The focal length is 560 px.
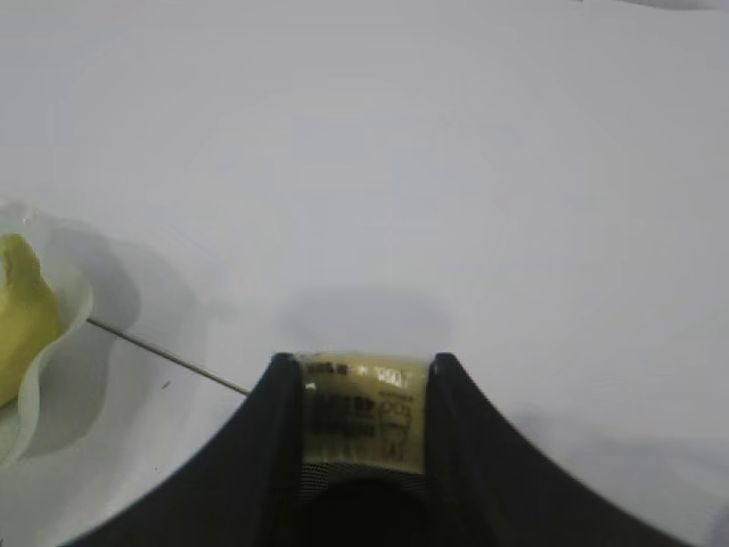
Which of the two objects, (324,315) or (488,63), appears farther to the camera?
(488,63)

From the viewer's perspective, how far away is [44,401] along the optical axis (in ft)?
0.96

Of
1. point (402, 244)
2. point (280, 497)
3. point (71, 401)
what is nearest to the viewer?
point (280, 497)

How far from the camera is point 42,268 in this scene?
283 millimetres

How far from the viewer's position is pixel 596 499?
0.221ft

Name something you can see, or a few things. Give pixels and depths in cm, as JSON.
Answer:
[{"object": "eraser", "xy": [362, 416], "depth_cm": 11.3}]

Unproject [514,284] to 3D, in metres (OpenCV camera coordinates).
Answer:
(0.089, 0.020, 0.340)

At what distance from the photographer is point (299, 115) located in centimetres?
46.8

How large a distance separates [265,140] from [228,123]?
41mm

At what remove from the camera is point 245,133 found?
452mm

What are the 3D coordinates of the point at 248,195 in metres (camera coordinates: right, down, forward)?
(-0.085, -0.040, 0.401)

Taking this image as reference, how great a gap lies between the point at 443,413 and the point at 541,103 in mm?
434

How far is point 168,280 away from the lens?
34.7 cm

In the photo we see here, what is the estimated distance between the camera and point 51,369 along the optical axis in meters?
0.30

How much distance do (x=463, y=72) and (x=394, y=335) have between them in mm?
295

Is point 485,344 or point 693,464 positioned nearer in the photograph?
point 693,464

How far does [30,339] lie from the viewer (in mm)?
266

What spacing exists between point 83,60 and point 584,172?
1.517 feet
